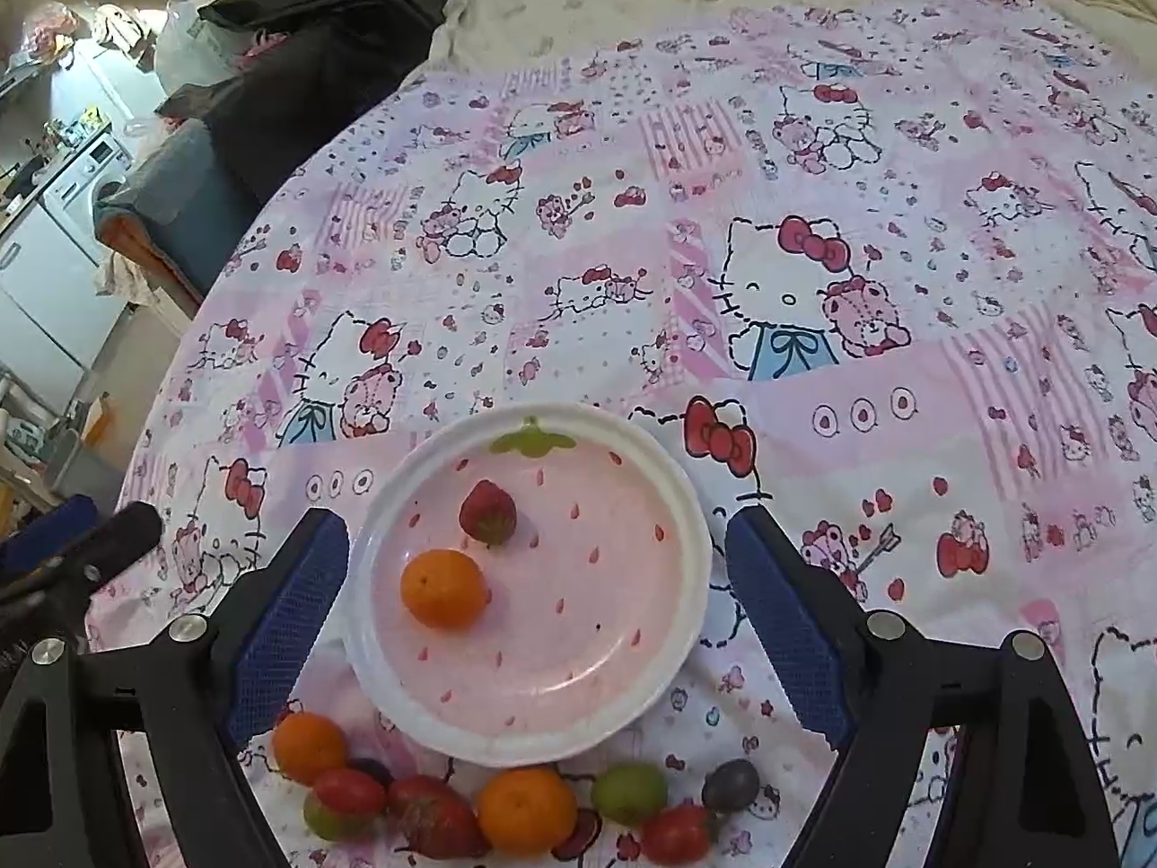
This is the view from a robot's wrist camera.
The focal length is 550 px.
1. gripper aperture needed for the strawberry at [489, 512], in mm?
32 mm
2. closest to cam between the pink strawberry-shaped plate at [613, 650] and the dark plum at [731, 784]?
The dark plum
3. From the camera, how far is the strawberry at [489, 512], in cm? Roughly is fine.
29 cm
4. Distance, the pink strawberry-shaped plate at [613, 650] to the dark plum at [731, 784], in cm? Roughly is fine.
9 cm
